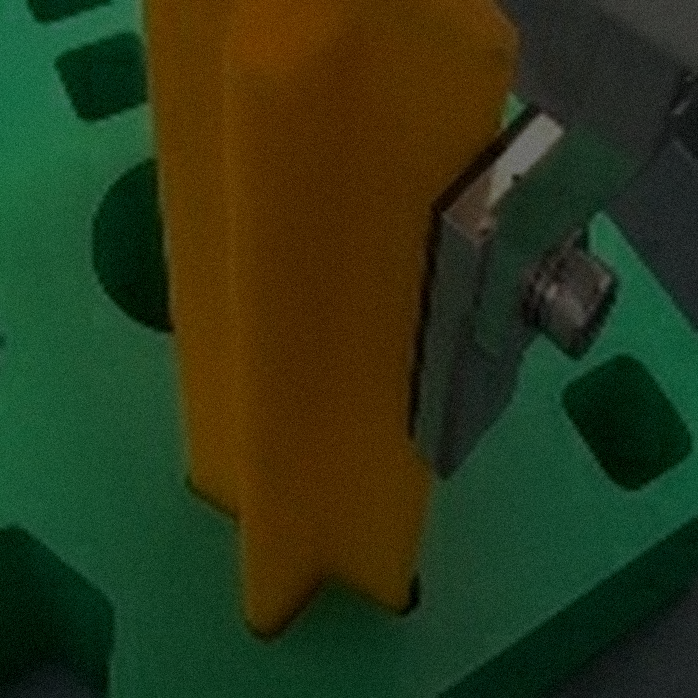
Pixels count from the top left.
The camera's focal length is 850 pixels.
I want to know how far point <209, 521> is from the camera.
183 millimetres
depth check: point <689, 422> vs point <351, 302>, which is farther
point <689, 422>
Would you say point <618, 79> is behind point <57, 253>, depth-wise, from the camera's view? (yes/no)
no
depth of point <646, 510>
198 millimetres
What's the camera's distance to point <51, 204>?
226 millimetres
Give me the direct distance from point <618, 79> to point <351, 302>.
52 millimetres
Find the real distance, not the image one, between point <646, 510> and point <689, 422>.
25 millimetres
